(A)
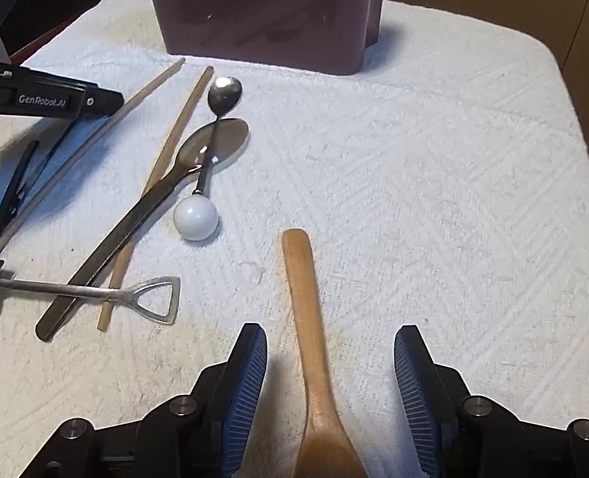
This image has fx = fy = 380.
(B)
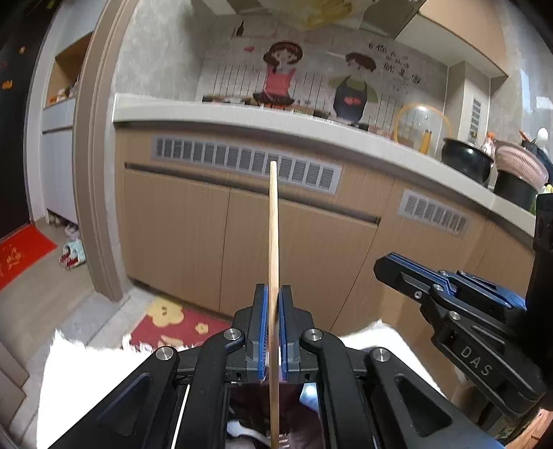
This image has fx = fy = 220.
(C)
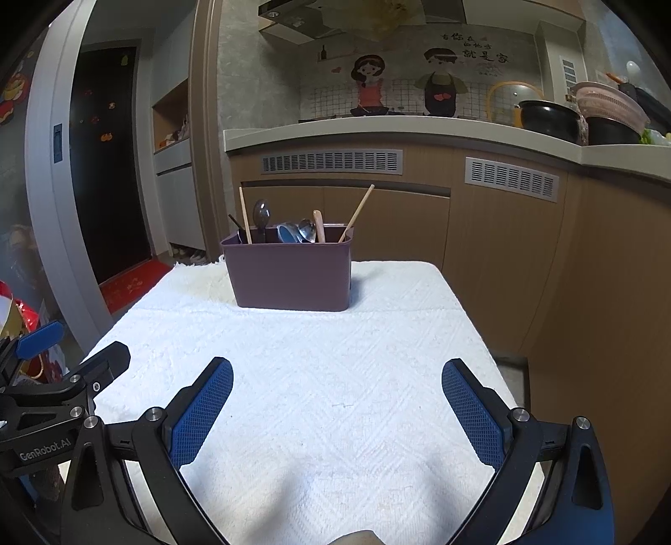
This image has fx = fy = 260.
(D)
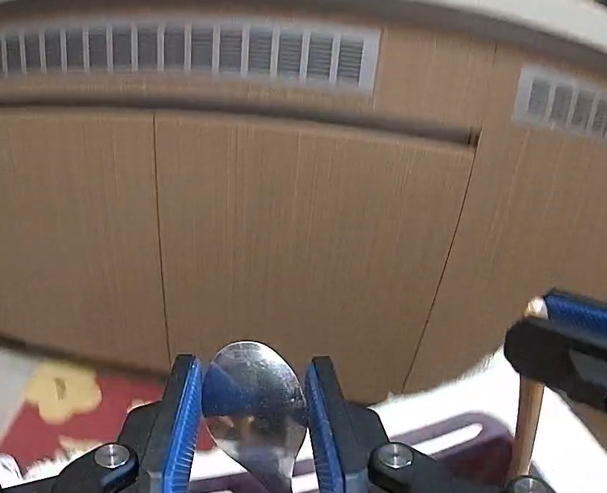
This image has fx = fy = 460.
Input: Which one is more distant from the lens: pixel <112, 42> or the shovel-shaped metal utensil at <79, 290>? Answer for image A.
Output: Pixel <112, 42>.
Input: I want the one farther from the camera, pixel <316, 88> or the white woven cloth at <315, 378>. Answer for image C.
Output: Pixel <316, 88>.
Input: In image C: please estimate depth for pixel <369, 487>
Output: About 15.6 cm.
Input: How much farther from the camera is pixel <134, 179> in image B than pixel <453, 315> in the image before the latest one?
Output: 32.2 cm.
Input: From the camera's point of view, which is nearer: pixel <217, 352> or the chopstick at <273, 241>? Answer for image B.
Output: Pixel <217, 352>.
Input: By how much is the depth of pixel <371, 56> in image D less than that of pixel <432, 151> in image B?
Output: 27.8 cm.
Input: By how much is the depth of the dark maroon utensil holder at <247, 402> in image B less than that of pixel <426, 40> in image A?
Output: 14.7 cm.
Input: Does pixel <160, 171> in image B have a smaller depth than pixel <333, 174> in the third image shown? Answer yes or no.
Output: Yes.
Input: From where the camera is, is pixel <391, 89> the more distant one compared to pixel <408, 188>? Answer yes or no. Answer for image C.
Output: Yes.
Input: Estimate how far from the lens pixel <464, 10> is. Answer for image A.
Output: About 59.3 cm.
